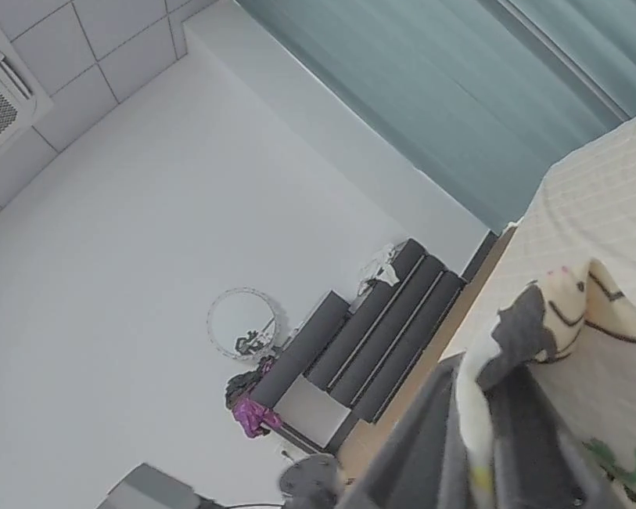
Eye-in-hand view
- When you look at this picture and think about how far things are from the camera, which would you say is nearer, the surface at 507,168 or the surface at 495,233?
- The nearer one is the surface at 507,168.
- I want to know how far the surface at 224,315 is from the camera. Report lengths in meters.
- About 3.07 metres.
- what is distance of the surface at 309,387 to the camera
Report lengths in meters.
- Somewhere near 2.92 metres.
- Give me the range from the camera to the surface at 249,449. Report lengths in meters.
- It's about 2.96 metres away.
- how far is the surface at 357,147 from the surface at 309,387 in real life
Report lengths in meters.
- Estimated: 1.73 metres.
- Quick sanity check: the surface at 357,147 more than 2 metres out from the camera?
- Yes
